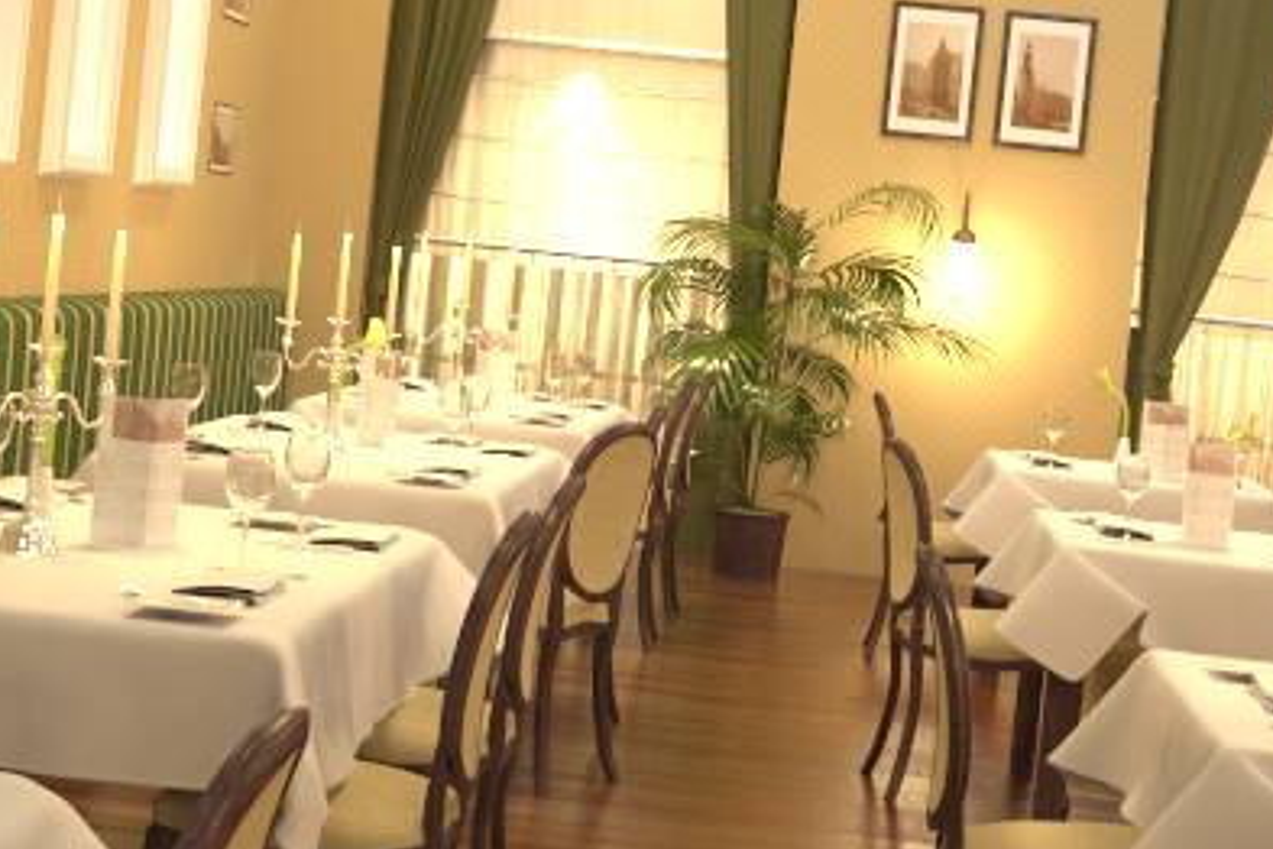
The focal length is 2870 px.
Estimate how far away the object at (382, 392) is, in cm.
814.7
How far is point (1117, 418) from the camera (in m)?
10.41
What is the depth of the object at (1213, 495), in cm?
765.7
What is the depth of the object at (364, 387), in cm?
794.2
